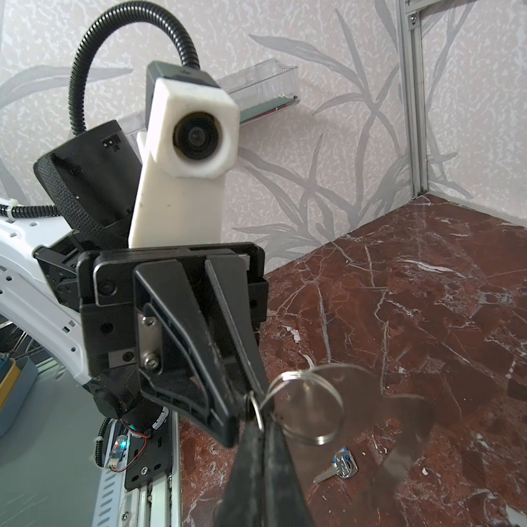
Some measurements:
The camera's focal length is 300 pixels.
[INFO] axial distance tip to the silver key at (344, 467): 15.1 centimetres
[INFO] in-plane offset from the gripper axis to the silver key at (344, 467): right by 10.5 centimetres, down by 27.2 centimetres
